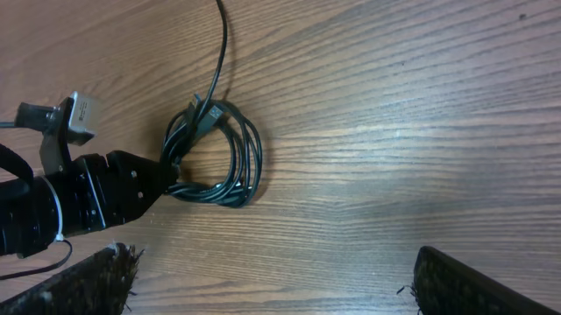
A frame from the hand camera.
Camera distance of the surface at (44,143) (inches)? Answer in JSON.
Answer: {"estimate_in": 10.5}
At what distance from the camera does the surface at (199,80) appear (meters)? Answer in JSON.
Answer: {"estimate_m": 0.357}
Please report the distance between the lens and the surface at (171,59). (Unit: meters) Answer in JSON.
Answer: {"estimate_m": 0.376}
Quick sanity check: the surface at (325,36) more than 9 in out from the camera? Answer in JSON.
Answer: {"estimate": true}
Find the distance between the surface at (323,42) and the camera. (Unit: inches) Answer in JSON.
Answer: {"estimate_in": 11.5}
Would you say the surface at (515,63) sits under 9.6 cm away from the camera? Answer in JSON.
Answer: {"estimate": false}
